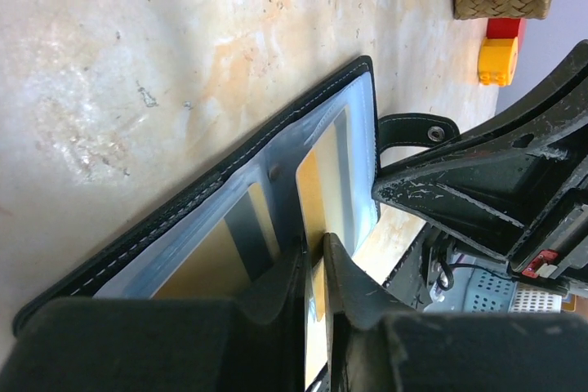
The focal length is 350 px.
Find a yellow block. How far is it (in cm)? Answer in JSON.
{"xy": [498, 56], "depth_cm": 37.5}
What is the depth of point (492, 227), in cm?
18.9
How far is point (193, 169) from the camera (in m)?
0.102
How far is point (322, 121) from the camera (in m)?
0.138
